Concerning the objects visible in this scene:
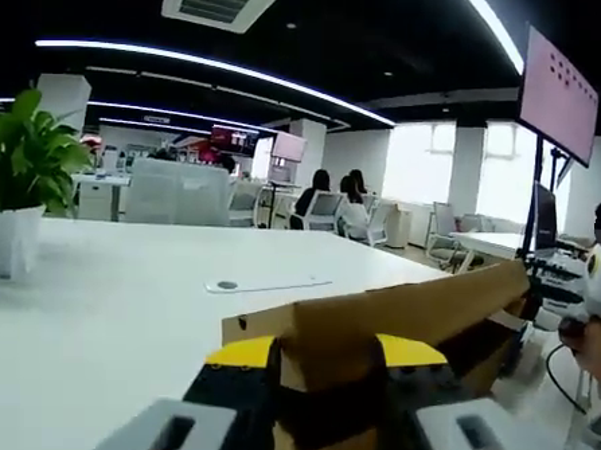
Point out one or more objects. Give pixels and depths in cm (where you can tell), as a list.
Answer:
- white table (71, 335)
- potted plant (11, 179)
- stand (538, 188): 68.4 cm

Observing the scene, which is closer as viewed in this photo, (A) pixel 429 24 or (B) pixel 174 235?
(B) pixel 174 235

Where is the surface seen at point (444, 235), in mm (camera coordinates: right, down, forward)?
(1376, 111, 2468)

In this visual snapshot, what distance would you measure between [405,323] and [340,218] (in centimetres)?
330.2

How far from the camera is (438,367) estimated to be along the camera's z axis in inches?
3.16

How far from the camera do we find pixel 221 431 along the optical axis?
5.3 cm

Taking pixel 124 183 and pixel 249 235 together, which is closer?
pixel 249 235

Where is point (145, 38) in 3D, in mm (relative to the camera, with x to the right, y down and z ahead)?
(-2033, -2339, 2619)

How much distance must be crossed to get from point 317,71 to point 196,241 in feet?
12.99

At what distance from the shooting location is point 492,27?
1.53m

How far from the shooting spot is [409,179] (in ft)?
17.24

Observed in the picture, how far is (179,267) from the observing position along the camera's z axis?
59.4cm

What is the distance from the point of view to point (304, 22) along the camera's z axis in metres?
2.54

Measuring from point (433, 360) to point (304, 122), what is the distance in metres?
5.90

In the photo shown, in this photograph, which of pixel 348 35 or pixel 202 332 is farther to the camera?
pixel 348 35

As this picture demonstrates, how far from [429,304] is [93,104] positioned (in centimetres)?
674.5

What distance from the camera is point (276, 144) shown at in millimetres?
3706

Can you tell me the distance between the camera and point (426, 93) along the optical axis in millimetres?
4091
